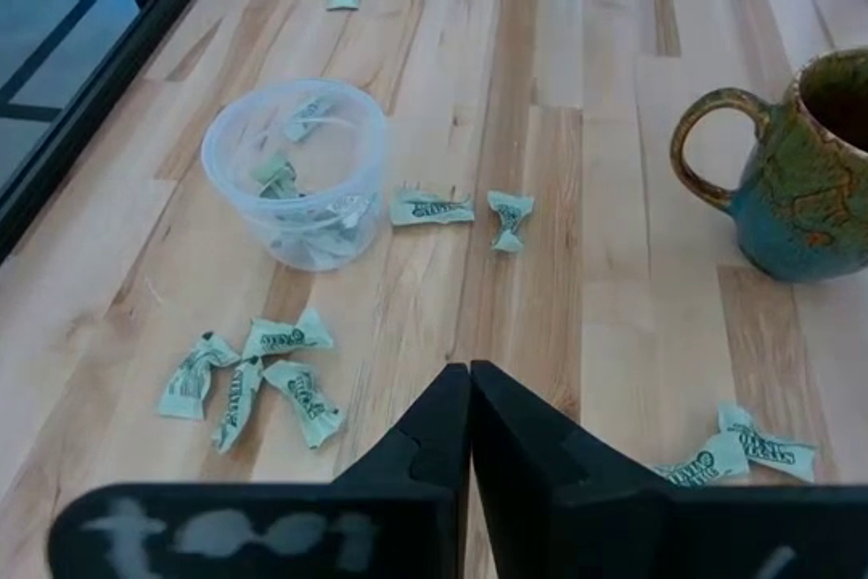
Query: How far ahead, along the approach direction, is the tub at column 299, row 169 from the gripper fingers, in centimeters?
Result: 27.8 centimeters
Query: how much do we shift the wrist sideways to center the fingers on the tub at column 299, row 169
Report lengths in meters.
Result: 0.100 meters left
